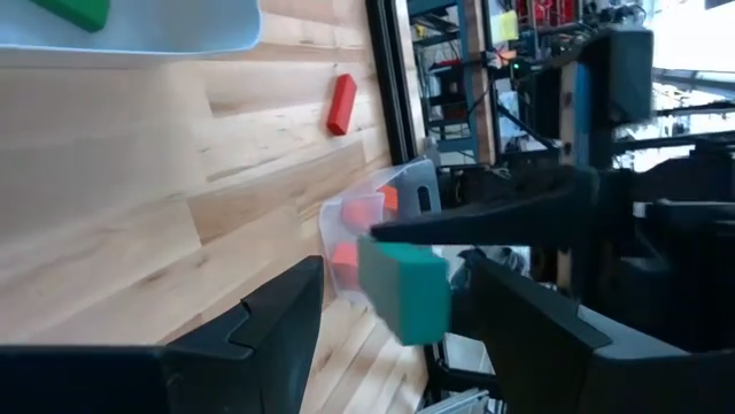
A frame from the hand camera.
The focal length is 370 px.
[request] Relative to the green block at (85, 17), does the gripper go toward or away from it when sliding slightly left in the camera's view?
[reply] toward
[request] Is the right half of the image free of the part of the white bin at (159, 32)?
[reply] yes
